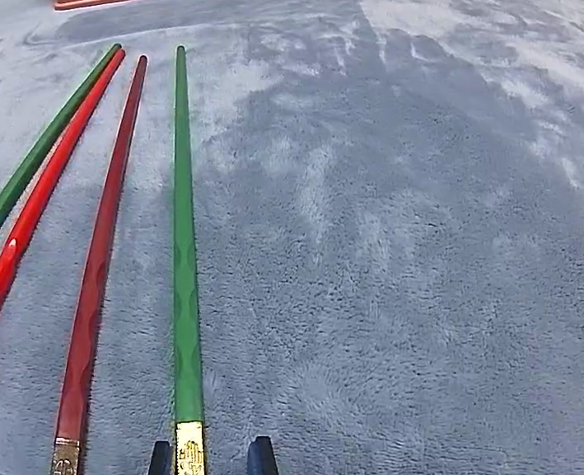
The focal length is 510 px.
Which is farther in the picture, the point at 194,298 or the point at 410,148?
the point at 410,148

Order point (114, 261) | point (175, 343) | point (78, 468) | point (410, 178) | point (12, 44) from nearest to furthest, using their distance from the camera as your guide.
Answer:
point (78, 468) < point (175, 343) < point (114, 261) < point (410, 178) < point (12, 44)

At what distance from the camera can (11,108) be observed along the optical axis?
0.742 feet

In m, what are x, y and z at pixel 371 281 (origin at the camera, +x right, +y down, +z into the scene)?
(0.024, 0.013, 0.150)

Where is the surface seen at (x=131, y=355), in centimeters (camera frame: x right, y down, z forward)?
(-4.4, 3.2, 13.3)

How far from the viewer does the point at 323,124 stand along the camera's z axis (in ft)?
0.665

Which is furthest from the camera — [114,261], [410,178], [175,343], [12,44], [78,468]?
[12,44]

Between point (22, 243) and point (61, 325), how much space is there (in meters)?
0.040

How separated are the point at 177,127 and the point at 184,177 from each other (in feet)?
0.108

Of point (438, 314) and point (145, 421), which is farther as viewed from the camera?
point (438, 314)

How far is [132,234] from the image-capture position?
0.537ft

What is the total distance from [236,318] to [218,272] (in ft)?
0.059

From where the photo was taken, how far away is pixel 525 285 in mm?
149

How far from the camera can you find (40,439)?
11.5 cm

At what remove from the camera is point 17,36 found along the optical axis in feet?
0.974

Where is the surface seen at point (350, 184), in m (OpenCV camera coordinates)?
(0.021, -0.019, 0.179)

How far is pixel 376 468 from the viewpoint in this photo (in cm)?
11.2

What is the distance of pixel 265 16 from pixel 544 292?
21.6 centimetres

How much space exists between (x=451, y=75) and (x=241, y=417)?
0.190 m

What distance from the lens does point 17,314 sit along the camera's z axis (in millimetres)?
142

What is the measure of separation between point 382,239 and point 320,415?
0.206ft

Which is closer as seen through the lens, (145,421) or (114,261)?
(145,421)

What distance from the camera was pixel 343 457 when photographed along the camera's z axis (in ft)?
0.375
